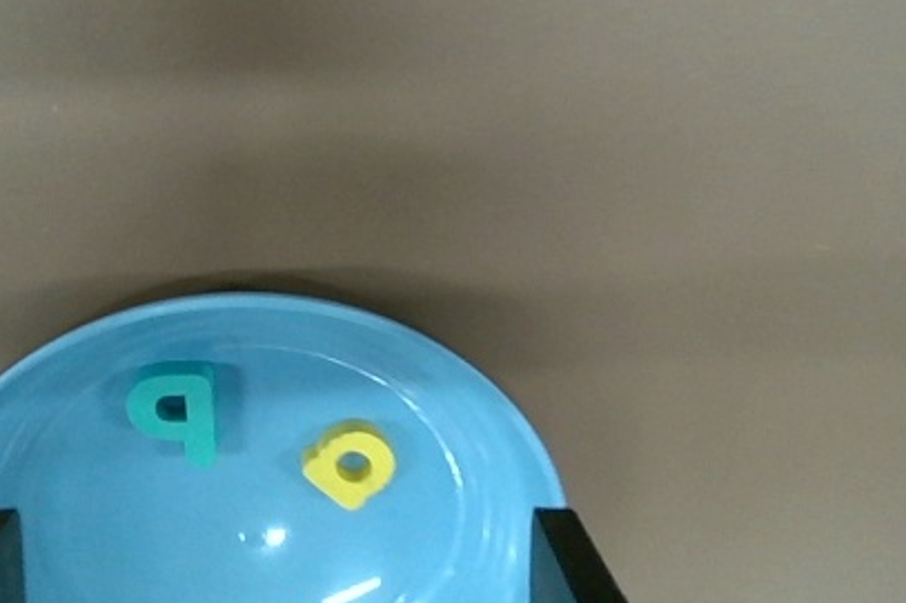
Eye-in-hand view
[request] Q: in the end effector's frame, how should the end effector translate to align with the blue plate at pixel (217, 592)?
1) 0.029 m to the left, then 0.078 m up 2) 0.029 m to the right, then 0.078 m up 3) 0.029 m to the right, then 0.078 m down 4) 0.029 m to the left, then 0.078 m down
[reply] 4) 0.029 m to the left, then 0.078 m down
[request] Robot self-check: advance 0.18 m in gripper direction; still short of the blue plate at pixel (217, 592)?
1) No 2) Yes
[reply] 1) No
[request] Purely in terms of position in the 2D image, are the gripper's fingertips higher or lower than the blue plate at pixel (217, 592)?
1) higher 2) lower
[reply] 1) higher
